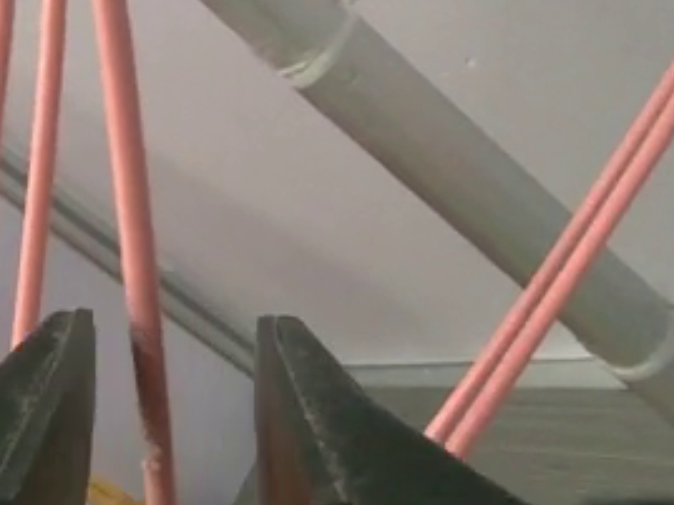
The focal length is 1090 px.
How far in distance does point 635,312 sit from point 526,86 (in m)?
0.256

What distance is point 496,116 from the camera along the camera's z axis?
54.3 cm

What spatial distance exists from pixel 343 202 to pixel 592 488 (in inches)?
8.62

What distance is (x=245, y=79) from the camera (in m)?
0.614

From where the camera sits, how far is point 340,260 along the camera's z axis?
0.759 metres

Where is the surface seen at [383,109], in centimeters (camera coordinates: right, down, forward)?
(0.9, -3.2, 24.1)

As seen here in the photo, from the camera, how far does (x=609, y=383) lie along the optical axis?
2.222 feet

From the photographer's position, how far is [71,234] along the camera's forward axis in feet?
2.970

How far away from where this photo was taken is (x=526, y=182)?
0.855 feet

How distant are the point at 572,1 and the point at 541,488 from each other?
32.5cm

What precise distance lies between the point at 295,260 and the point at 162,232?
134mm

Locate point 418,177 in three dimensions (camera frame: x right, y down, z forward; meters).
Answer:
(0.018, -0.017, 0.252)

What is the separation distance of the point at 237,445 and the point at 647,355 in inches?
29.09

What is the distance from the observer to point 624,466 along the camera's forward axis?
631 mm

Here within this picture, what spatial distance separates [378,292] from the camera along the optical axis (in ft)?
2.533

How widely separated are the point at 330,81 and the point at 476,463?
52.4cm

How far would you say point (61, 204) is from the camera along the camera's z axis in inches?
35.02

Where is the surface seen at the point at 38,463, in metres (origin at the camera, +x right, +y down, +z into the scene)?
(-0.026, 0.018, 0.092)
